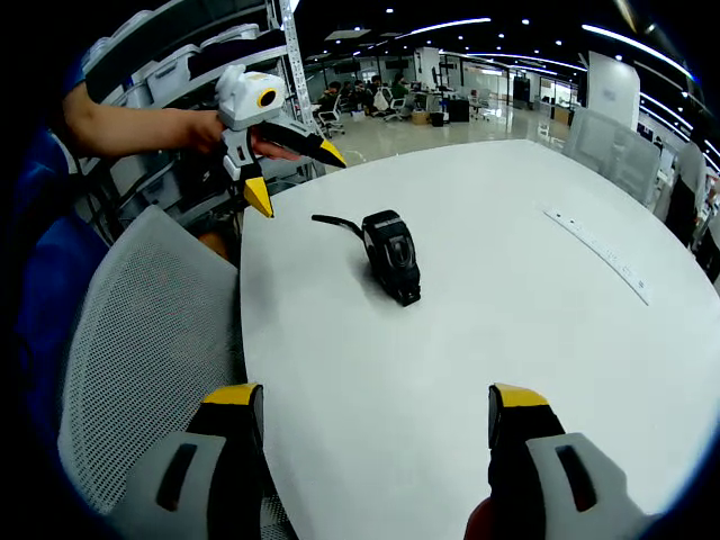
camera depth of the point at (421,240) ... 0.360m
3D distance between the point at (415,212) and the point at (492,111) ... 6.094m
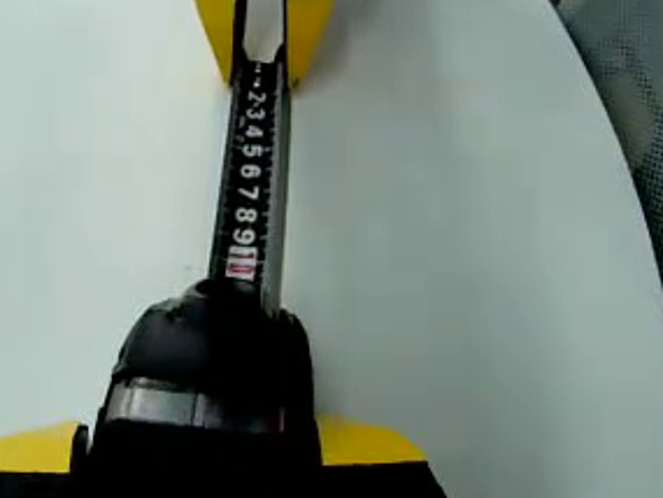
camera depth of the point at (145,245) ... 0.187m
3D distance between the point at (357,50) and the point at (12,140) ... 0.186m
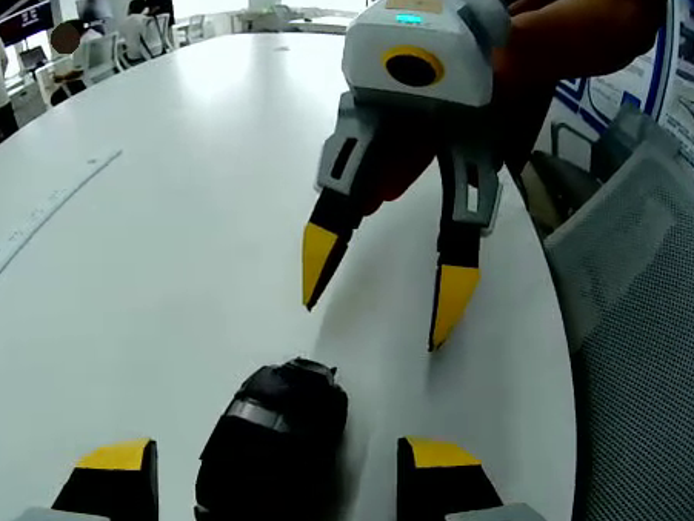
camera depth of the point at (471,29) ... 0.110m
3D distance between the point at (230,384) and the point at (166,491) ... 0.081m
